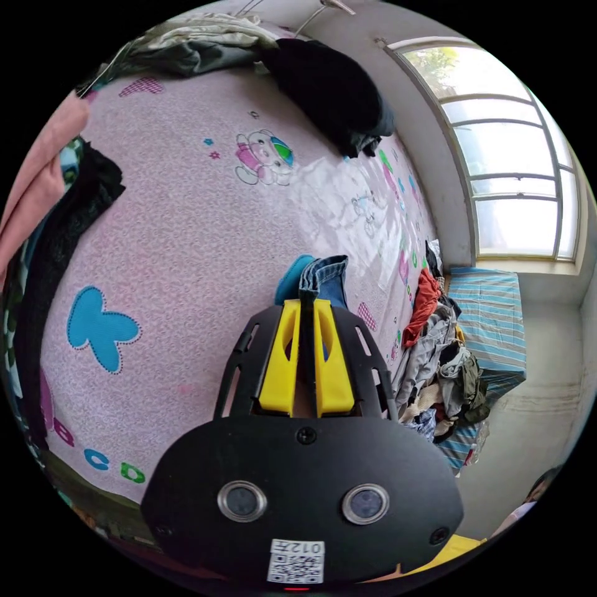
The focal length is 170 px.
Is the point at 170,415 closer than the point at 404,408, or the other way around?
the point at 170,415

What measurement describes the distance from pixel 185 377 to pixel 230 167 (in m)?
0.284

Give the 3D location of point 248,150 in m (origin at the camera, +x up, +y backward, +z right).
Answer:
(0.239, -0.203, -0.081)

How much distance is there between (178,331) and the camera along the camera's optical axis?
171mm

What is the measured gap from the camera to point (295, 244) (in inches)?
10.84

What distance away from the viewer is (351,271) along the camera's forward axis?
0.373 m

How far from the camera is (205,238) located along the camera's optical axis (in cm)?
18.5

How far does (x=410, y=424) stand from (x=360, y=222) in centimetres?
106.0

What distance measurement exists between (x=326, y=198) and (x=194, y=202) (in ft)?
0.837

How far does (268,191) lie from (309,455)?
0.298m

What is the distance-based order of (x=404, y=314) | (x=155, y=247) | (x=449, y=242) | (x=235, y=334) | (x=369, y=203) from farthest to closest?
(x=449, y=242) > (x=404, y=314) > (x=369, y=203) > (x=235, y=334) > (x=155, y=247)

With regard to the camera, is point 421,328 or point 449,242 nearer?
point 421,328

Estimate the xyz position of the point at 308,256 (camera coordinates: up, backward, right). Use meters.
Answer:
(0.078, -0.283, 0.013)

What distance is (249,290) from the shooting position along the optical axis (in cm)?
22.9

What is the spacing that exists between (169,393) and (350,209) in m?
0.487

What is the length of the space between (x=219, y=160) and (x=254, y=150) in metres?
0.068

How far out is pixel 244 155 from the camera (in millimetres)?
201

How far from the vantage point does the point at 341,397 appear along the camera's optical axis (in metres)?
0.064

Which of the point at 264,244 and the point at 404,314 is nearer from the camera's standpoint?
the point at 264,244

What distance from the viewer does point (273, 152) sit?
0.762ft

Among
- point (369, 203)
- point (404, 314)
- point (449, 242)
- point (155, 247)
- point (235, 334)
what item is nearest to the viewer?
point (155, 247)

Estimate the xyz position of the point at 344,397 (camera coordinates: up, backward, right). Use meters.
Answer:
(-0.038, -0.064, 0.018)

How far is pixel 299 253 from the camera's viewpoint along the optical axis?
0.281 meters
